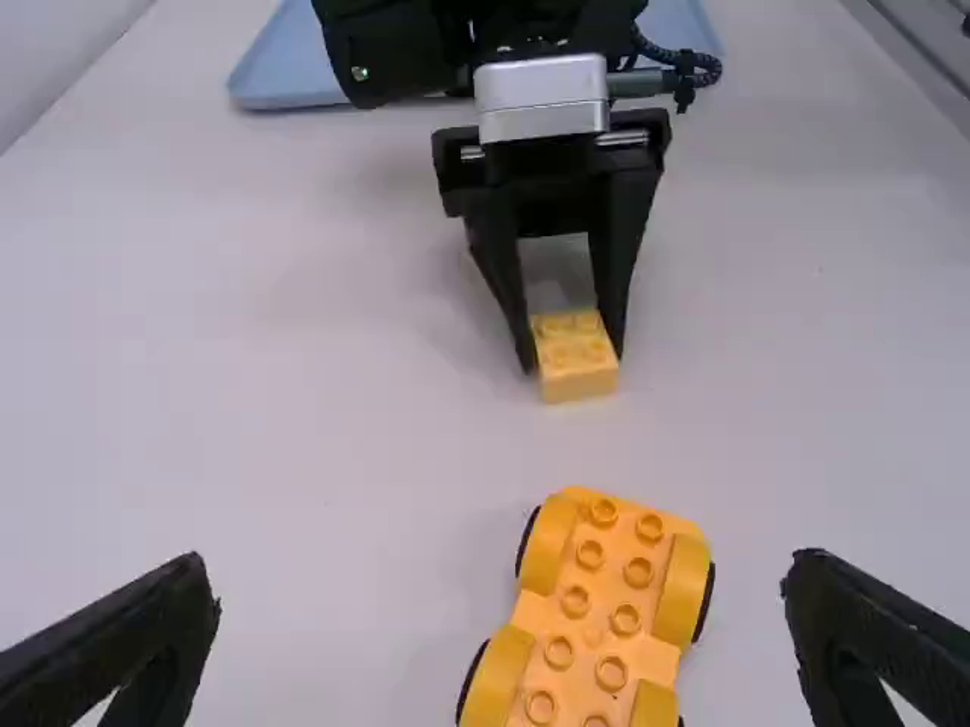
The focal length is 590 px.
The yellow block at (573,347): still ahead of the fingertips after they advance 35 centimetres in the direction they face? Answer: Nope
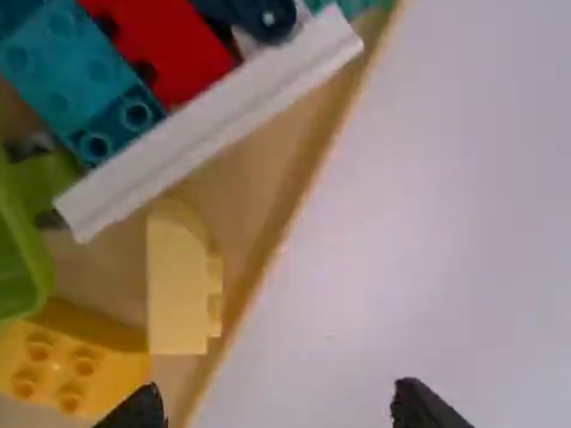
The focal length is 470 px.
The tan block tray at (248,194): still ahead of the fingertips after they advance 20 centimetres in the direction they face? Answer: Nope
